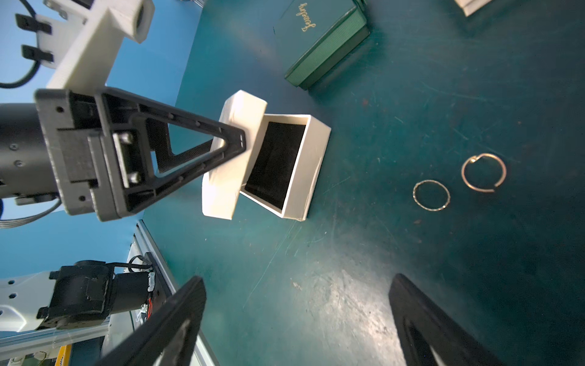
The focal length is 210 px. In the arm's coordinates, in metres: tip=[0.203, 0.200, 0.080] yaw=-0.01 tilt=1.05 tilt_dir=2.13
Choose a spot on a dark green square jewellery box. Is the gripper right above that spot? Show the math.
Dark green square jewellery box: at (320, 28)
Spot straight below the gripper: (369, 283)
Error right in the image ≈ -0.003 m
Error up in the image ≈ 0.198 m
Image right, in the arm's axes = (cos(yaw), sin(yaw)) = (cos(-0.01), sin(-0.01)) = (1.000, -0.010)
Image up, in the arm's axes = (-sin(yaw), cos(yaw)) = (0.010, 1.000)
Move = error right × image right + error up × image up = -0.003 × (1.000, -0.010) + 0.198 × (0.010, 1.000) = (-0.001, 0.198) m
Target = tip + move = (0.203, 0.200) + (-0.001, 0.198) = (0.202, 0.398) m
Length of the move = √((-0.001)² + 0.198²) = 0.198 m
Lined up (within 0.02 m)? 0.198 ≥ 0.02, so no
